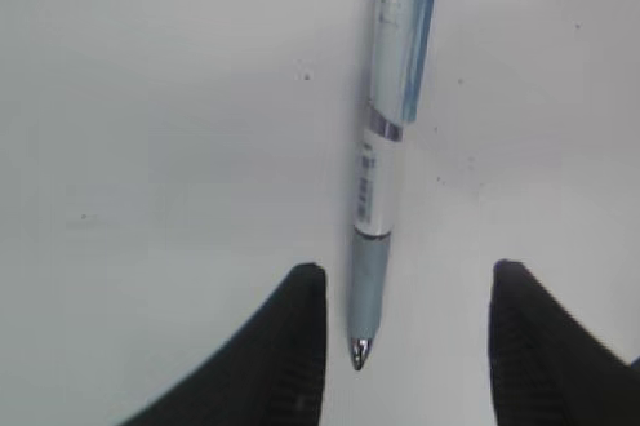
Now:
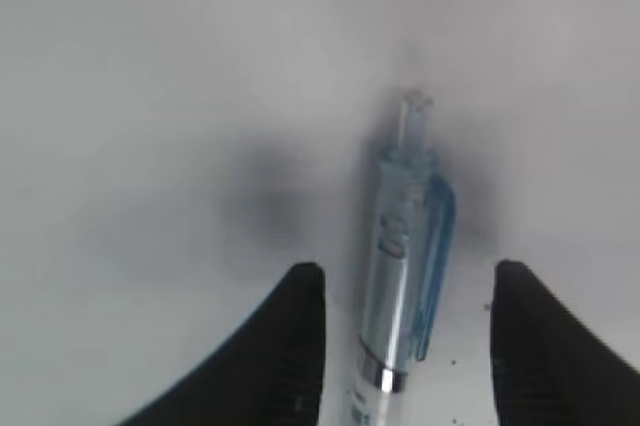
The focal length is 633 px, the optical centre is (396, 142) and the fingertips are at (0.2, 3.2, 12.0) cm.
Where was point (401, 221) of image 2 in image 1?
out of view
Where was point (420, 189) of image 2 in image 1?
out of view
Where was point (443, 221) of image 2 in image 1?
[426, 2]
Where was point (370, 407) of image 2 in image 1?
[376, 152]
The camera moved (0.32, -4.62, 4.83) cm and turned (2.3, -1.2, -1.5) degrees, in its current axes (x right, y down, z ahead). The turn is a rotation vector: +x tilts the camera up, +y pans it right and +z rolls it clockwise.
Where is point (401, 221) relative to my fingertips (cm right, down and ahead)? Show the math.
In image 1: out of view, so can't triangulate
Depth ≈ 12.1 cm
Right of the camera = (x − centre x) × depth / focal length = (401 − 396) × 12.1 / 633 = 0.1 cm
Down from the camera = (y − centre y) × depth / focal length = (221 − 142) × 12.1 / 633 = 1.5 cm
From the fingertips = (right, down, depth) − fingertips = (0.1, 1.5, 12.1) − (0.2, 3.2, 12.0) = (-0.1, -1.7, 0.1) cm
Is that point where the fingertips would close? maybe
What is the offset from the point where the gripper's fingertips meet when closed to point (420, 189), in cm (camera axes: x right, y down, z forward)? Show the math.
In image 1: out of view, so can't triangulate
Depth ≈ 11.9 cm
Right of the camera = (x − centre x) × depth / focal length = (420 − 396) × 11.9 / 633 = 0.5 cm
Down from the camera = (y − centre y) × depth / focal length = (189 − 142) × 11.9 / 633 = 0.9 cm
From the fingertips = (right, down, depth) − fingertips = (0.5, 0.9, 11.9) − (0.2, 3.2, 12.0) = (0.3, -2.3, -0.1) cm
Is that point where the fingertips would close? no
